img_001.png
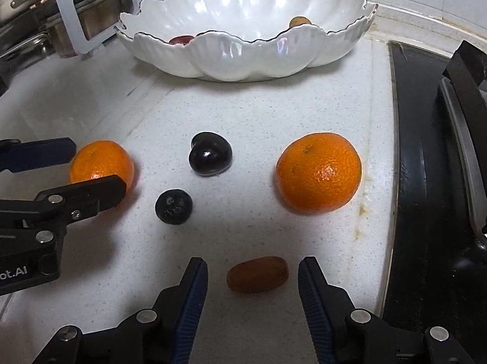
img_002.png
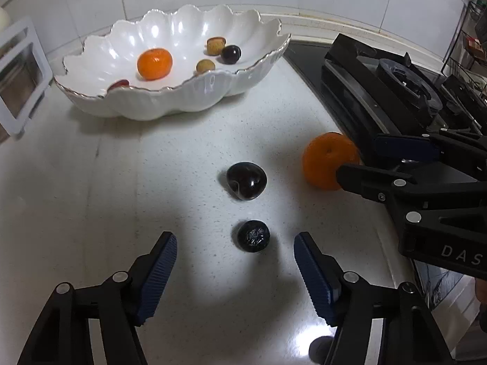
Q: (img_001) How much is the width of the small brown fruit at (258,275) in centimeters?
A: About 1.7 centimetres.
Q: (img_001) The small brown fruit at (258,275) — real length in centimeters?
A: around 3.0 centimetres
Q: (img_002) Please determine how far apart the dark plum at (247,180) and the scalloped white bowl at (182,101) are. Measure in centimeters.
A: My estimate is 8.1 centimetres.
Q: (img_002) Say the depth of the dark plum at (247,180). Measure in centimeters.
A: Somewhere near 14.8 centimetres.
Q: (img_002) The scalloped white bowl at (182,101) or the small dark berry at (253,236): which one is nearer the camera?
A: The small dark berry sits closer.
